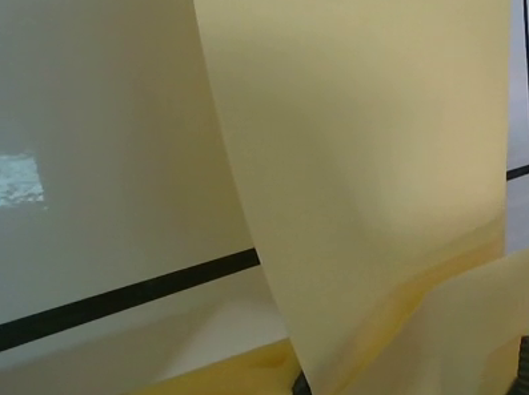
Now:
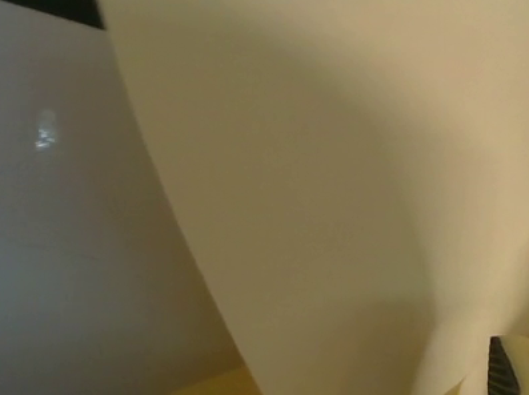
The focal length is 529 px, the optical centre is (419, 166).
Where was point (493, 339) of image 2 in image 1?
on the gripper
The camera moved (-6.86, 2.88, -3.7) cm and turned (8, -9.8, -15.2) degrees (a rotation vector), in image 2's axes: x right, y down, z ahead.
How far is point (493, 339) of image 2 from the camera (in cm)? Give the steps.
Same point in image 1: it moves with the camera, so can't triangulate
Estimated depth ~ 8.9 cm
